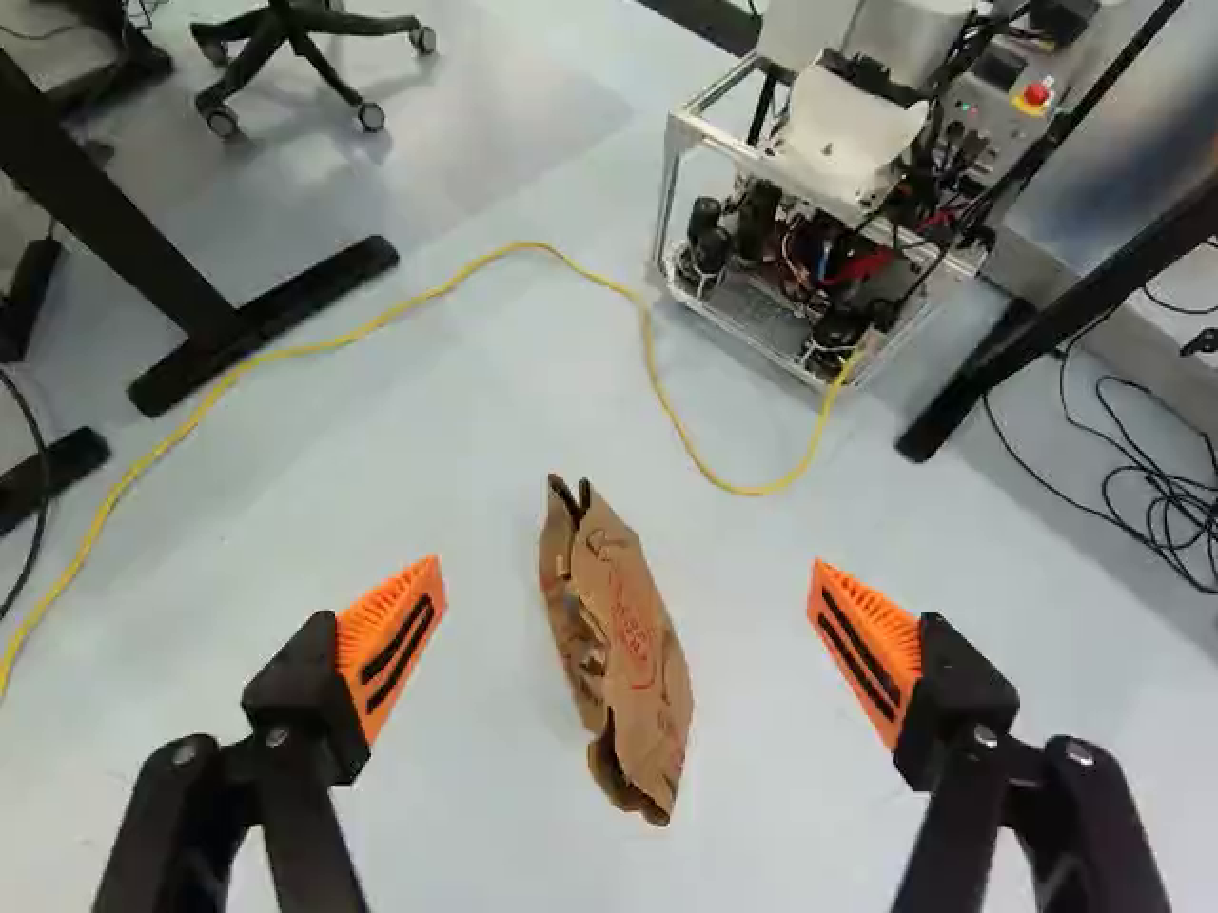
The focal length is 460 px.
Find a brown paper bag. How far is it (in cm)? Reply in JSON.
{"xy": [619, 647], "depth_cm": 52.0}
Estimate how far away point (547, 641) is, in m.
0.779
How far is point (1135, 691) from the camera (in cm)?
81.8
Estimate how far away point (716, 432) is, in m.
0.948
